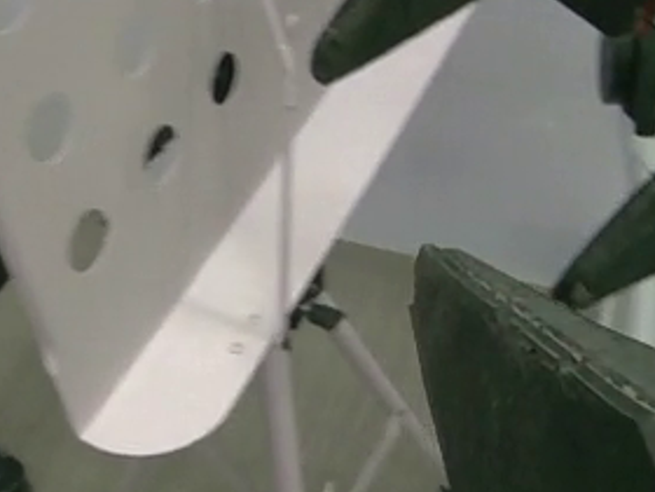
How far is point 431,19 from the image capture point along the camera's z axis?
274mm

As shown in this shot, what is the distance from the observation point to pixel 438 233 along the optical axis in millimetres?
1026

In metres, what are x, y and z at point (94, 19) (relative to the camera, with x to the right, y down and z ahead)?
(-0.065, -0.063, 0.274)

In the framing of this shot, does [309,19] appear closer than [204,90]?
No

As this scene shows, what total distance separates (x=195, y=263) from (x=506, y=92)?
0.602 m

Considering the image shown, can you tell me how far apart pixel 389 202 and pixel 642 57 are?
73.2 cm

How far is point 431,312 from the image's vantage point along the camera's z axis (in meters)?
0.142

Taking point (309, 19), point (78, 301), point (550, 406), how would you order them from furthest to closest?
1. point (309, 19)
2. point (78, 301)
3. point (550, 406)

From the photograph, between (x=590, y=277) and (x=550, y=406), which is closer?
(x=550, y=406)

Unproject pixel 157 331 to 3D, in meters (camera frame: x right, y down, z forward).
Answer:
(-0.059, 0.029, 0.348)

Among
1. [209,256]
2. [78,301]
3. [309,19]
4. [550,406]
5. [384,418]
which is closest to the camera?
[550,406]

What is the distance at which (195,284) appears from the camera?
14.32 inches

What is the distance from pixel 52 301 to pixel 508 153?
71.2 centimetres

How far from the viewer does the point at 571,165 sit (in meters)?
0.941

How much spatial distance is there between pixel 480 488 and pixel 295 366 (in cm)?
77.6

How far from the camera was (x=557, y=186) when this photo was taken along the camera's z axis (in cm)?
95.9

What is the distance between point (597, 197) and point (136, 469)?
470 mm

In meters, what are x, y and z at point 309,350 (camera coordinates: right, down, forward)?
(-0.019, 0.089, 0.912)

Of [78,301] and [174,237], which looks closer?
[78,301]

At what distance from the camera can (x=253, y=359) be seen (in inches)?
13.66

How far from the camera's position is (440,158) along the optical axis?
0.972 m

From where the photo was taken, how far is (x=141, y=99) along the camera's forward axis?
0.306 meters

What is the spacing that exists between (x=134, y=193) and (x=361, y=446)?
1.819 feet
